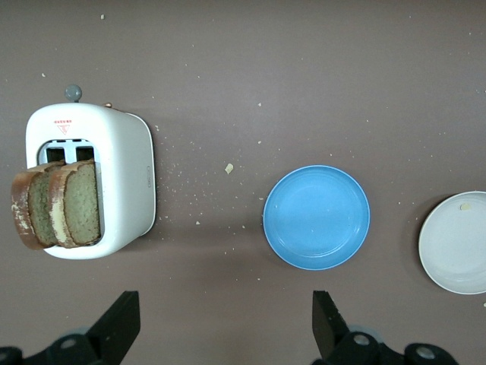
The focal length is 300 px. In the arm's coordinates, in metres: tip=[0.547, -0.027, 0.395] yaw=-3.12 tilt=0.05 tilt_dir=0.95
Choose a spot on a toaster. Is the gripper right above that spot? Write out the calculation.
Toaster: pixel (71, 132)
Spot straight below the gripper: (246, 191)
Gap right in the picture ≈ -0.232 m
Gap up in the picture ≈ 0.108 m
Picture right, in the arm's axes = (cos(yaw), sin(yaw)) = (cos(-3.12), sin(-3.12)) = (-1.000, -0.022)
Picture up, in the arm's axes = (-sin(yaw), cos(yaw)) = (0.022, -1.000)
Move = gap right · picture right + gap up · picture up = -0.232 · (-1.000, -0.022) + 0.108 · (0.022, -1.000) = (0.234, -0.103) m
Goal = tip + move = (0.547, -0.027) + (0.234, -0.103) = (0.781, -0.130) m
Distance to move = √(0.234² + (-0.103)²) = 0.256 m
Lined up (within 0.02 m)? 0.256 ≥ 0.02, so no
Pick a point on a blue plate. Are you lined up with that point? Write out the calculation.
Blue plate: pixel (316, 212)
Spot straight below the gripper: (246, 191)
Gap right in the picture ≈ 0.133 m
Gap up in the picture ≈ -0.042 m
Picture right, in the arm's axes = (cos(yaw), sin(yaw)) = (cos(-3.12), sin(-3.12)) = (-1.000, -0.022)
Picture up, in the arm's axes = (-sin(yaw), cos(yaw)) = (0.022, -1.000)
Move = gap right · picture right + gap up · picture up = 0.133 · (-1.000, -0.022) + (-0.042) · (0.022, -1.000) = (-0.134, 0.039) m
Goal = tip + move = (0.547, -0.027) + (-0.134, 0.039) = (0.413, 0.012) m
Distance to move = √((-0.134)² + 0.039²) = 0.140 m
Lined up (within 0.02 m)? 0.140 ≥ 0.02, so no
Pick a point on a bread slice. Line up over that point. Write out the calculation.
Bread slice: pixel (31, 182)
Spot straight below the gripper: (246, 191)
Gap right in the picture ≈ -0.247 m
Gap up in the picture ≈ 0.046 m
Picture right, in the arm's axes = (cos(yaw), sin(yaw)) = (cos(-3.12), sin(-3.12)) = (-1.000, -0.022)
Picture up, in the arm's axes = (-sin(yaw), cos(yaw)) = (0.022, -1.000)
Move = gap right · picture right + gap up · picture up = -0.247 · (-1.000, -0.022) + 0.046 · (0.022, -1.000) = (0.248, -0.041) m
Goal = tip + move = (0.547, -0.027) + (0.248, -0.041) = (0.795, -0.068) m
Distance to move = √(0.248² + (-0.041)²) = 0.251 m
Lined up before the move (within 0.02 m)? 0.251 ≥ 0.02, so no
